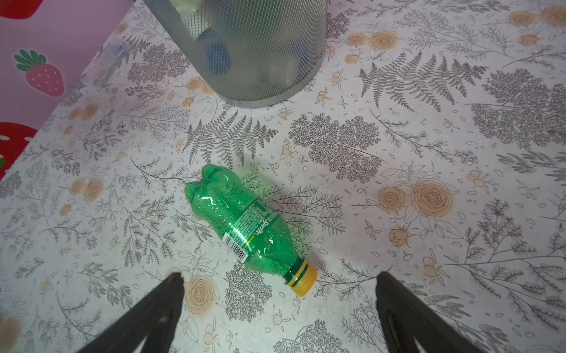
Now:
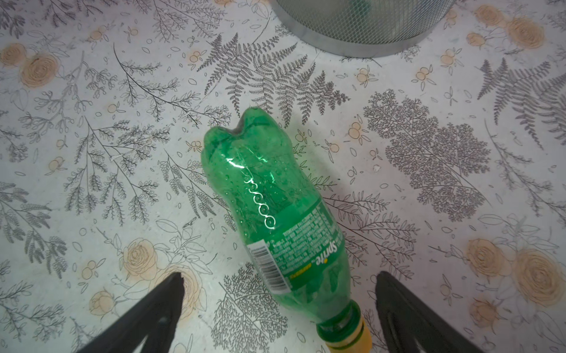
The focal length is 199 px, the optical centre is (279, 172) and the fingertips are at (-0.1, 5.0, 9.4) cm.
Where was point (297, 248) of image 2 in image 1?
[244, 229]
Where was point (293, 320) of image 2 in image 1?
[274, 285]
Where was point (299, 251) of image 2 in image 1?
[245, 230]
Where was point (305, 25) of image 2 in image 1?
[238, 100]
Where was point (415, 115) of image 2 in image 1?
[322, 124]
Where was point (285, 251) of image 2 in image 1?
[238, 233]
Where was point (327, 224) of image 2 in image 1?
[261, 211]
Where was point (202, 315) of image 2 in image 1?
[218, 302]
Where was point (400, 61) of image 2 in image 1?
[305, 93]
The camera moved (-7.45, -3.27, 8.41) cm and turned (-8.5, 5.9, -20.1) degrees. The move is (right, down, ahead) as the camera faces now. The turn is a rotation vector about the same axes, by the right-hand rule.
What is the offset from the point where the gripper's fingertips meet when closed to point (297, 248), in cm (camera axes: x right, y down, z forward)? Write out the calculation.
In image 1: (244, 229)
Lens distortion: small
Without the rotation = (244, 229) rotated by (8.5, -5.9, 20.1) degrees = (211, 181)
Parallax in x = 211 - 297 = -86 px
Pixels from centre = 211 - 279 = -68 px
Depth = (focal length · move right - pixels from centre · move ahead) / parallax = (199 · (-7.45) - (-68) · 8.41) / (-86) = (-1482.55 - (-571.88)) / (-86) = -910.67 / (-86) = 10.6 cm
Right of the camera ≈ 1.0 cm
Down from the camera ≈ 3.8 cm
From the fingertips = (right, down, depth) - fingertips = (1.0, 3.8, 10.6) - (-0.1, 5.0, 9.4) = (1.1, -1.2, 1.2) cm
Between the fingers? no
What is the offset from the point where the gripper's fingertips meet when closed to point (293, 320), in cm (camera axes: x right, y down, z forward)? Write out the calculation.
In image 1: (274, 285)
Lens distortion: small
Without the rotation = (274, 285) rotated by (8.5, -5.9, 20.1) degrees = (223, 239)
Parallax in y = 239 - 320 = -81 px
Pixels from centre = 239 - 172 = 67 px
Depth = (focal length · move down - pixels from centre · move ahead) / parallax = (199 · (-3.27) - 67 · 8.41) / (-81) = (-650.73 - 563.47) / (-81) = -1214.2 / (-81) = 15.0 cm
Right of the camera ≈ 1.0 cm
Down from the camera ≈ 10.6 cm
From the fingertips = (right, down, depth) - fingertips = (1.0, 10.6, 15.0) - (-0.1, 5.0, 9.4) = (1.1, 5.6, 5.6) cm
Between the fingers? no
